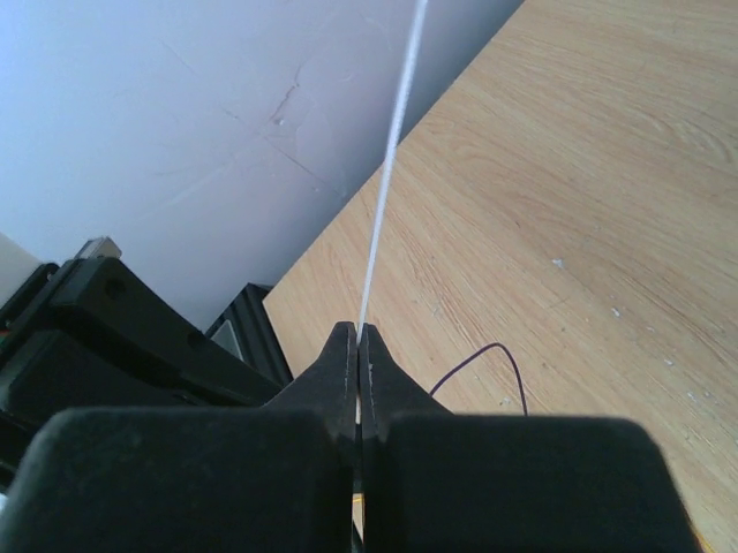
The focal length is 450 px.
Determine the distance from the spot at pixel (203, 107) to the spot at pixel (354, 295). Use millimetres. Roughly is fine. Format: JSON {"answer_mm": 286}
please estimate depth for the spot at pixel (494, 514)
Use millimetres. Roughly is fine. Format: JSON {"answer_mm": 29}
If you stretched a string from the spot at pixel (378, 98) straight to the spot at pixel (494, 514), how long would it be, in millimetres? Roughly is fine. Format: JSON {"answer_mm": 645}
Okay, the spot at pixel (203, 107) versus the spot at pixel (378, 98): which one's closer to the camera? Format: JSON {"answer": "spot at pixel (203, 107)"}
